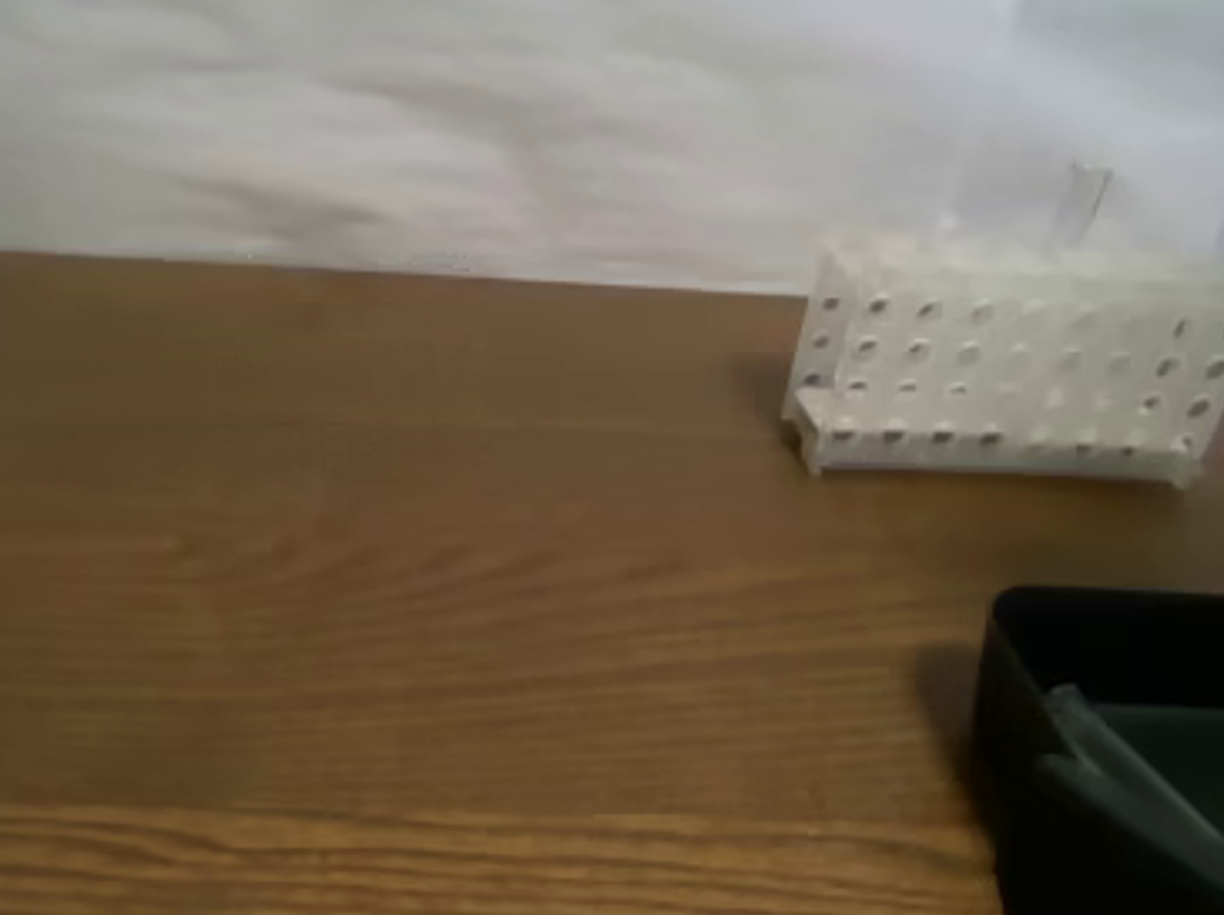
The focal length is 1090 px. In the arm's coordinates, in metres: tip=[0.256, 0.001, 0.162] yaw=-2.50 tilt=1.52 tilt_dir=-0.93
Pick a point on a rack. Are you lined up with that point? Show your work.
Rack: at (1024, 370)
Where the gripper would land, going straight down: below the picture
Error right in the picture ≈ 0.233 m
Error up in the picture ≈ 0.350 m
Picture right, in the arm's axes = (cos(yaw), sin(yaw)) = (cos(-2.50), sin(-2.50)) = (-0.801, -0.598)
Picture up, in the arm's axes = (-sin(yaw), cos(yaw)) = (0.598, -0.801)
Move = error right × picture right + error up × picture up = 0.233 × (-0.801, -0.598) + 0.350 × (0.598, -0.801) = (0.023, -0.420) m
Goal = tip + move = (0.256, 0.001) + (0.023, -0.420) = (0.279, -0.419) m
Length of the move = √(0.023² + (-0.420)²) = 0.421 m
Lined up (within 0.02 m)? 0.421 ≥ 0.02, so no
